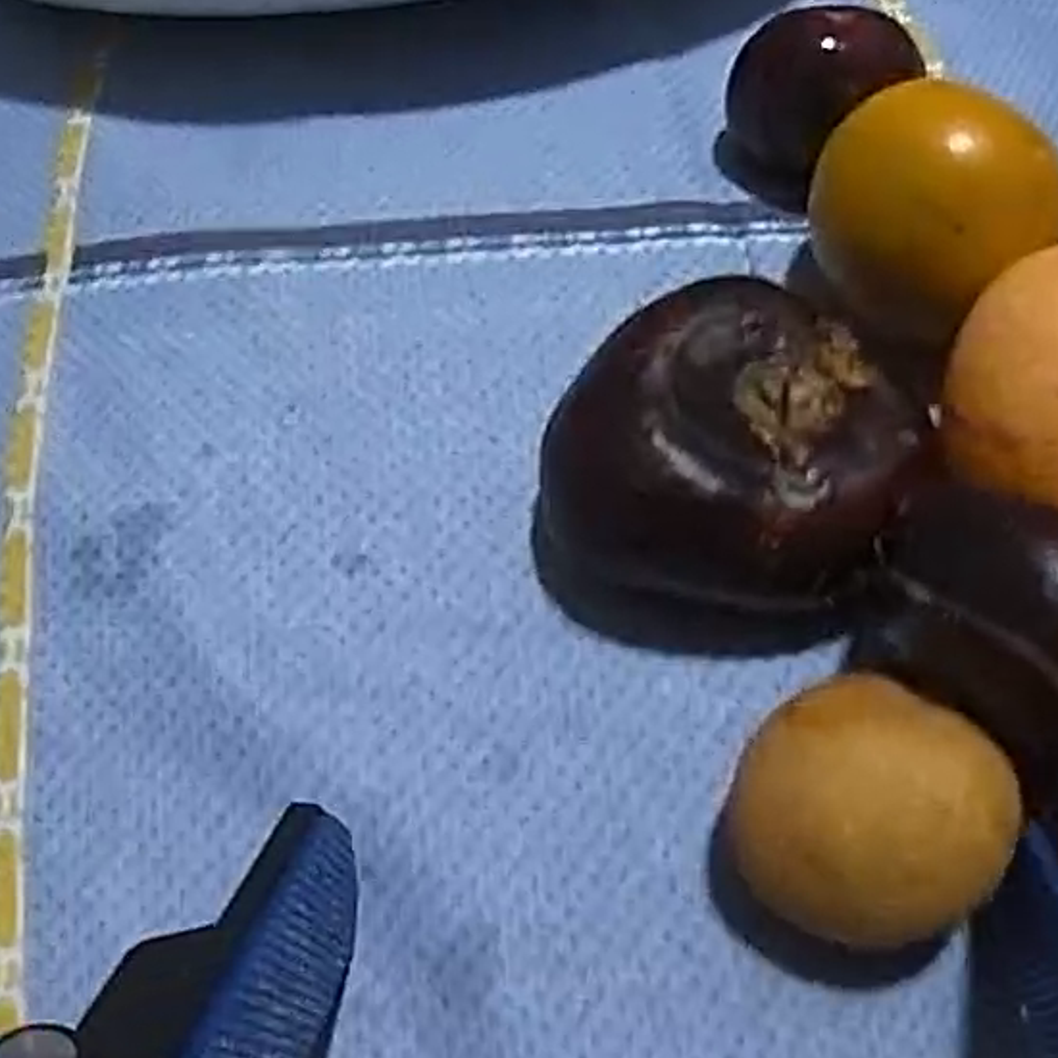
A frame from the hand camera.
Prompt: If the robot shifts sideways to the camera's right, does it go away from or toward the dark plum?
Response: toward

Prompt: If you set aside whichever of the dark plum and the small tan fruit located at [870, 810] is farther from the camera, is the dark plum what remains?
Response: no

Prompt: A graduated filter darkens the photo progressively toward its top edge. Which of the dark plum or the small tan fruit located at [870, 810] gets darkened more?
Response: the dark plum

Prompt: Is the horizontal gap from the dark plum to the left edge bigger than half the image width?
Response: yes

